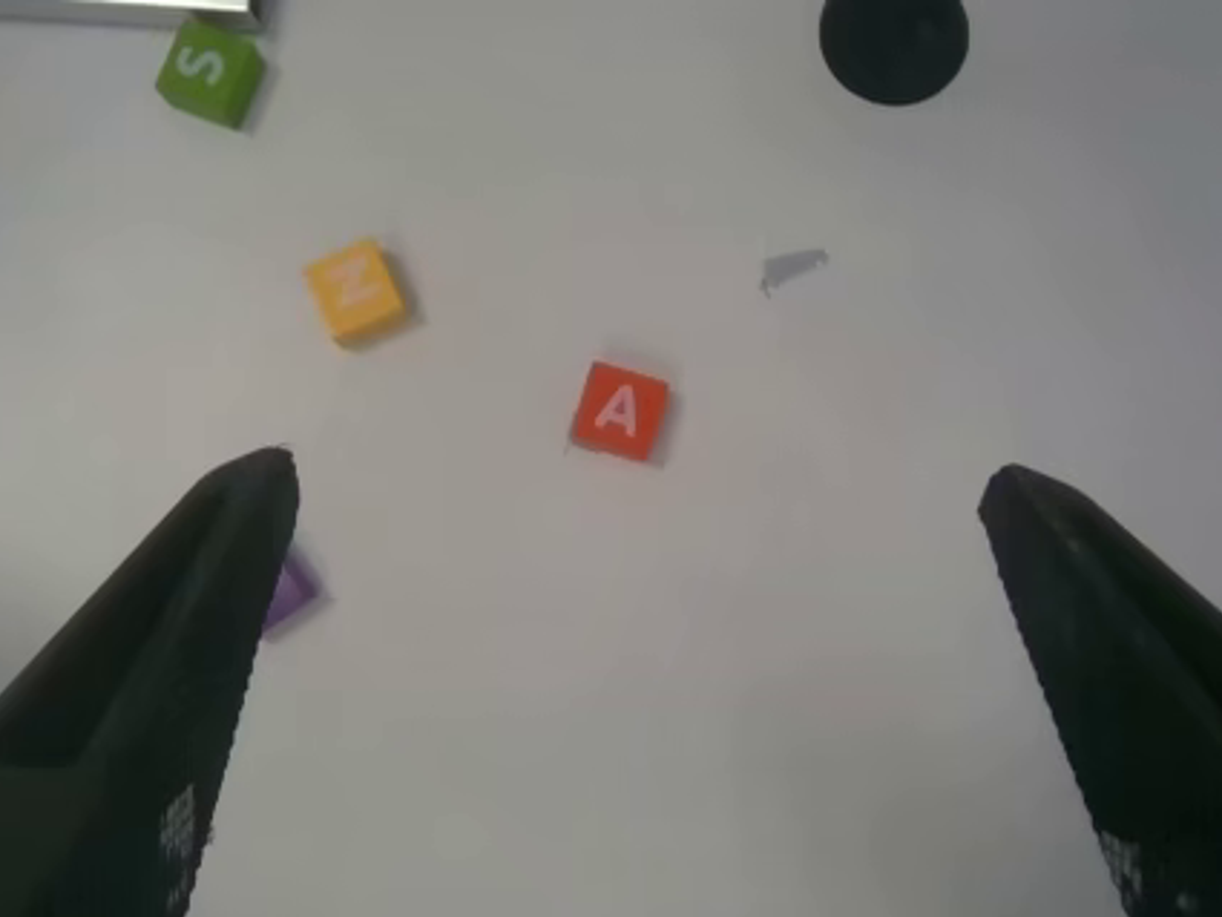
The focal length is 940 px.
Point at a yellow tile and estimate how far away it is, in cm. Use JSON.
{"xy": [352, 277], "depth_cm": 34.3}
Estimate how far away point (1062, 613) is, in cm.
10.6
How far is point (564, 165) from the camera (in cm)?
36.2
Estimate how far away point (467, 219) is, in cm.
36.1
